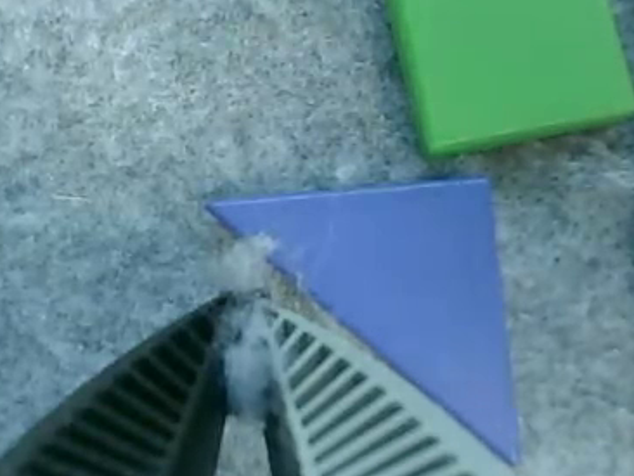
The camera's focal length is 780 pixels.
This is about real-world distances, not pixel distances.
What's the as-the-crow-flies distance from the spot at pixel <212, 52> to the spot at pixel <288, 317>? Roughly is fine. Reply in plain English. Best guess: 5 centimeters.
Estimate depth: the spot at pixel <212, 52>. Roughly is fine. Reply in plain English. Looks like 14 centimeters.
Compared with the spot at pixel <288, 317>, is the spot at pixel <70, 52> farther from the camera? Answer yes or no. yes
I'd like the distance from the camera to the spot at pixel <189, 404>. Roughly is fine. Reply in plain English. Approximately 10 centimeters.
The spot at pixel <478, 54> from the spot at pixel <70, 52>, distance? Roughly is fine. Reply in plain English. Close to 7 centimeters.
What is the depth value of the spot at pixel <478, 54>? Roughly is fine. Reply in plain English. That's 13 centimeters.
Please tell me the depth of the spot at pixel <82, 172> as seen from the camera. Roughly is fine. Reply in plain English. About 14 centimeters.
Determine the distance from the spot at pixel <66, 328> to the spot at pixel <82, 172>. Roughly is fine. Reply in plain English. I get 3 centimeters.
